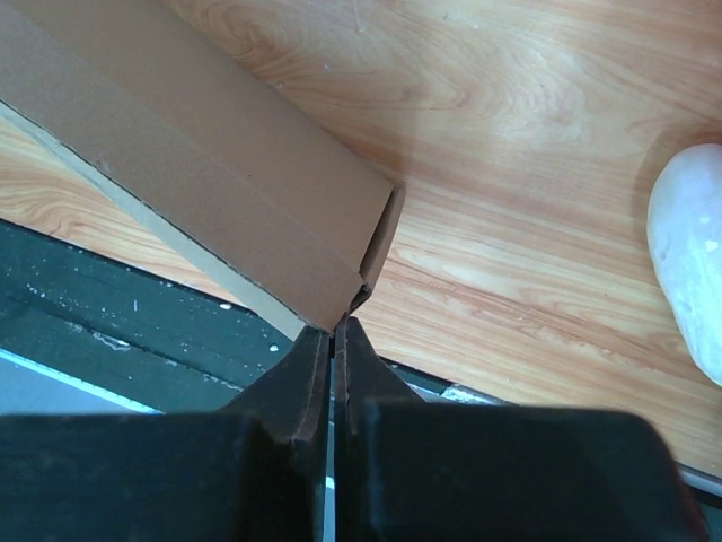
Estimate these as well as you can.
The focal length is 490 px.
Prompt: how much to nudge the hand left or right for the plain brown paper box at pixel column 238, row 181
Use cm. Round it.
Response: 2cm to the left

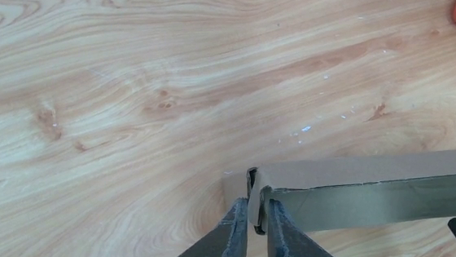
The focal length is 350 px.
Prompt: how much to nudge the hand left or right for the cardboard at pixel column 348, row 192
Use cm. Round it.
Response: 4cm to the right

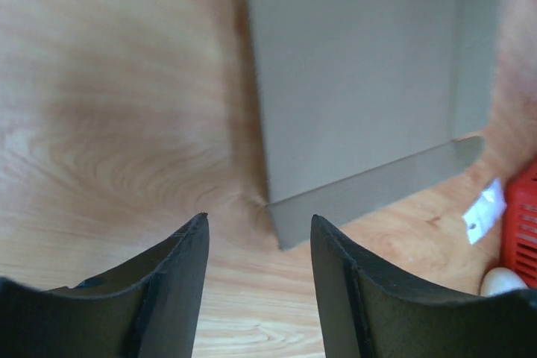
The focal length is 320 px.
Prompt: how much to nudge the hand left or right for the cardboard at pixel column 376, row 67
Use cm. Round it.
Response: 8cm to the right

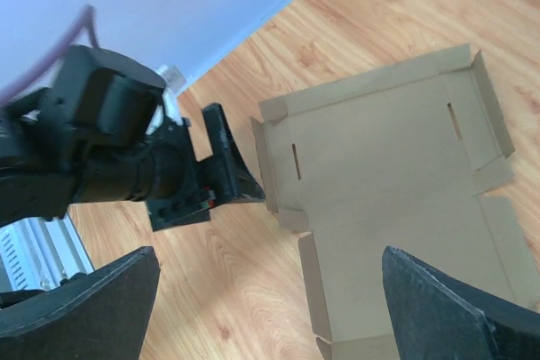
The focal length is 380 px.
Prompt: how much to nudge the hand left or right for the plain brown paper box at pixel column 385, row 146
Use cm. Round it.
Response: 15cm to the right

